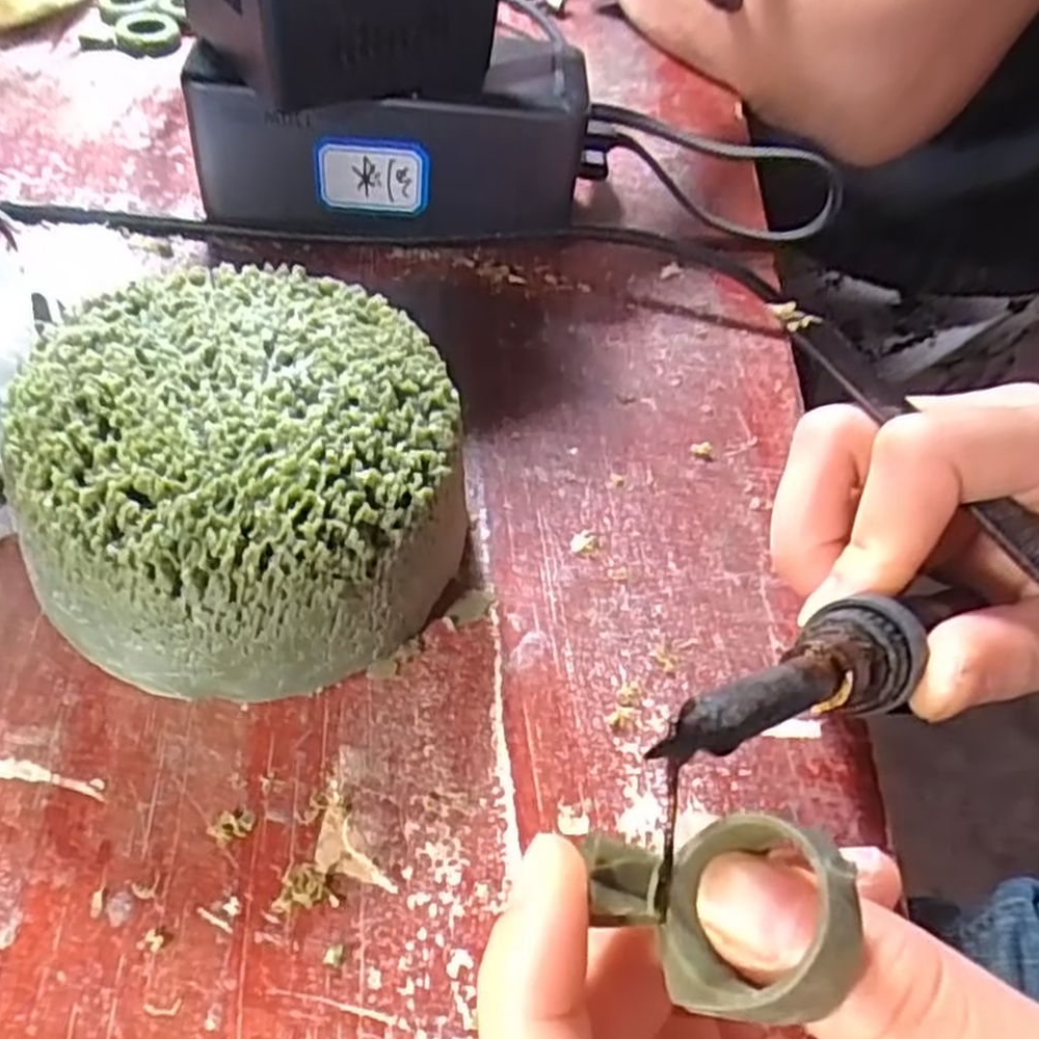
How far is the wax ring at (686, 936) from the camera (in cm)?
10.6
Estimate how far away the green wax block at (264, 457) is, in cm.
20.3
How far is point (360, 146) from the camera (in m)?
0.26
